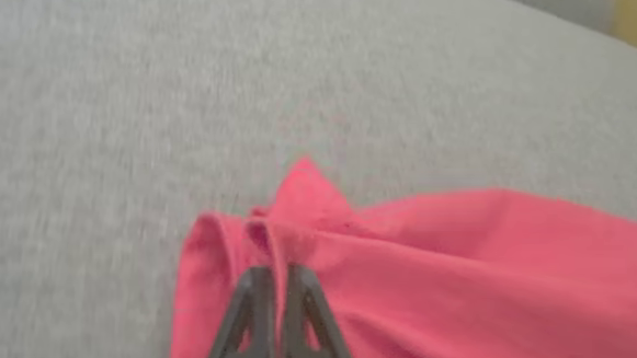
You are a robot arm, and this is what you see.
How far away from the viewer does the spot at pixel (26,312) sit? Round it.

roughly 11 cm

i need the depth for the spot at pixel (91,84)
Round it.

roughly 16 cm

Camera distance of the spot at pixel (577,228)? Round it.

roughly 18 cm

How much is the distance from the spot at pixel (604,87) to the spot at pixel (323,142)? Round it.

roughly 20 cm

